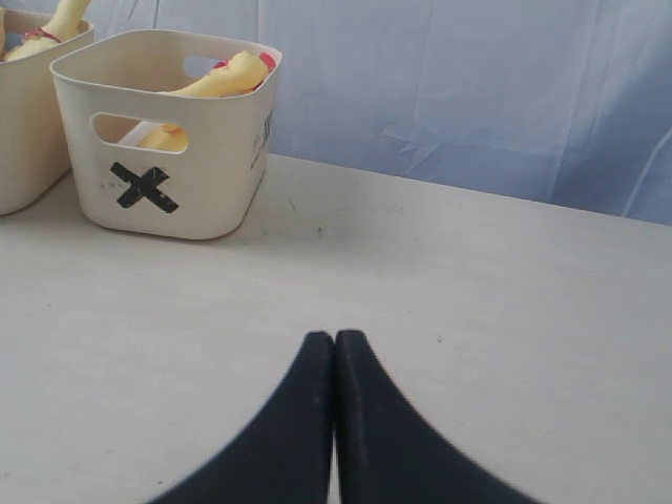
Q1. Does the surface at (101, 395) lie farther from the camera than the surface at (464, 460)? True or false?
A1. True.

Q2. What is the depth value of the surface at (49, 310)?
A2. Looks like 39.0 centimeters.

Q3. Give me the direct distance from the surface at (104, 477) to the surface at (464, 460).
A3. Just about 28.0 centimeters.

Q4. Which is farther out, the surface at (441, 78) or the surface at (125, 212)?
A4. The more distant is the surface at (441, 78).

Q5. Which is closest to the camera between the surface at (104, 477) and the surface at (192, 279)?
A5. Looks like the surface at (104, 477).

